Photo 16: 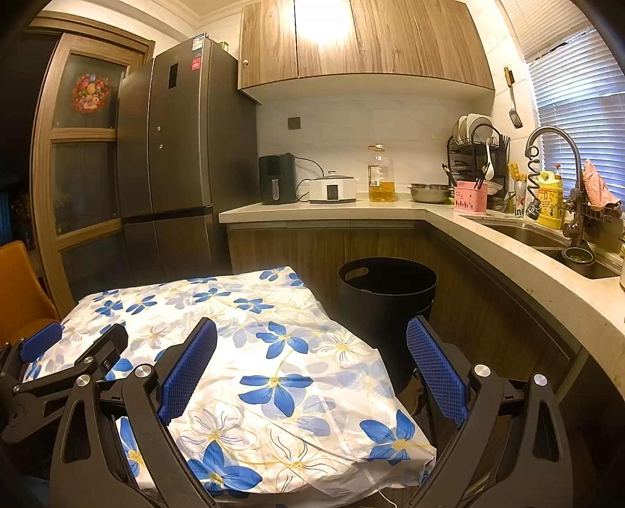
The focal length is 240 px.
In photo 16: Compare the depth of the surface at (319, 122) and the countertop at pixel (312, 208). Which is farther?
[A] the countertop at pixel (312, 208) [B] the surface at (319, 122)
[B] the surface at (319, 122)

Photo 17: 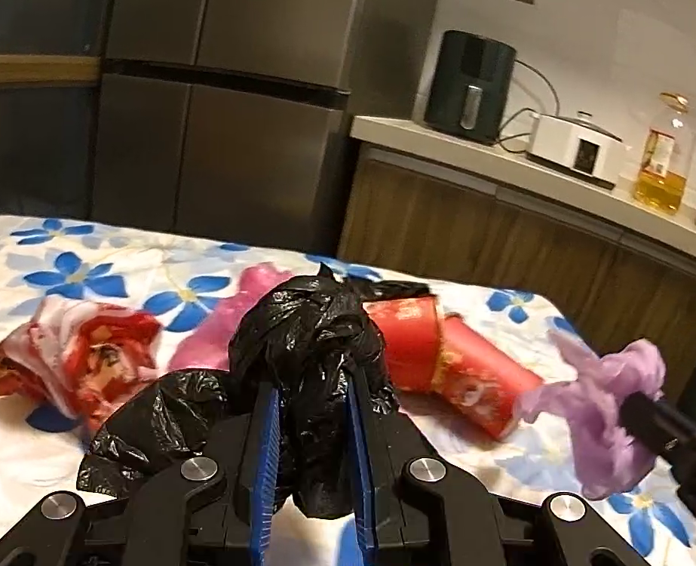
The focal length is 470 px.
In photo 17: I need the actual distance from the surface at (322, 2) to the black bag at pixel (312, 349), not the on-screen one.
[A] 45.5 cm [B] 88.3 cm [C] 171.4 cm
[B] 88.3 cm

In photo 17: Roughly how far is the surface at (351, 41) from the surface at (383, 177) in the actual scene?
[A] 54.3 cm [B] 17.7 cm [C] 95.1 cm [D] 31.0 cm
[D] 31.0 cm

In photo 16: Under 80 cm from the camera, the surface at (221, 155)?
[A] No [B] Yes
[A] No

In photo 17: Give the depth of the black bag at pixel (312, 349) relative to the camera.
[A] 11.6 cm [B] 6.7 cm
[A] 11.6 cm

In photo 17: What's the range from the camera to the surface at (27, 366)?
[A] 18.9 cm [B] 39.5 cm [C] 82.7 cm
[A] 18.9 cm

